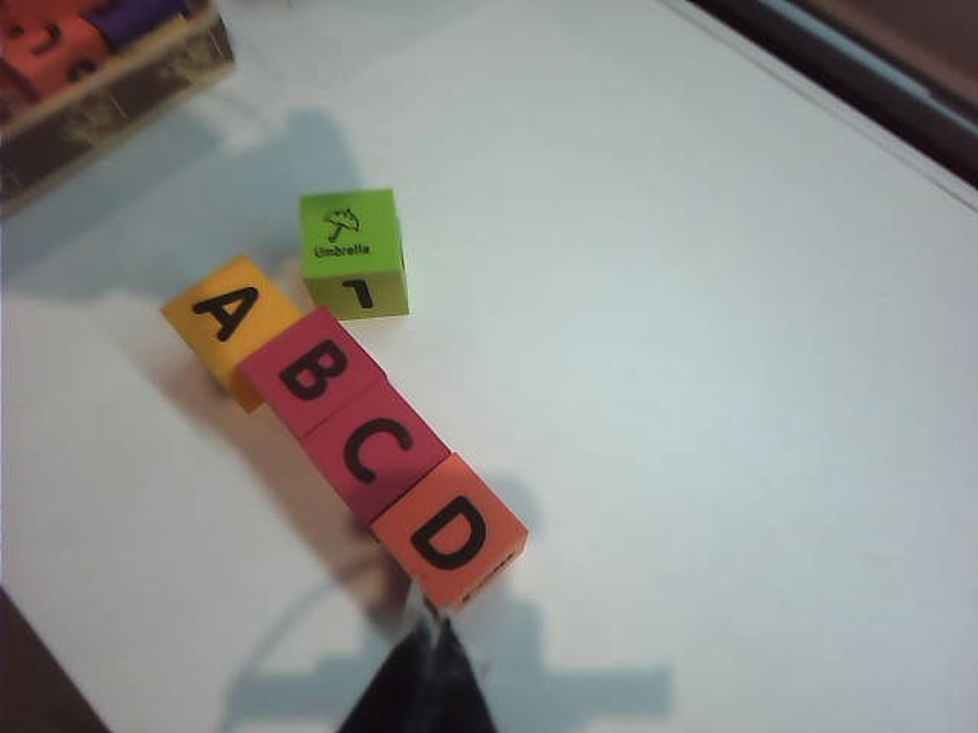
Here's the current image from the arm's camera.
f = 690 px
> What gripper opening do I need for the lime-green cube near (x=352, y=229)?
0.051 meters
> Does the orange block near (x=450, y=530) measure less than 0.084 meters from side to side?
yes
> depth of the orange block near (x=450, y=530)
0.307 meters
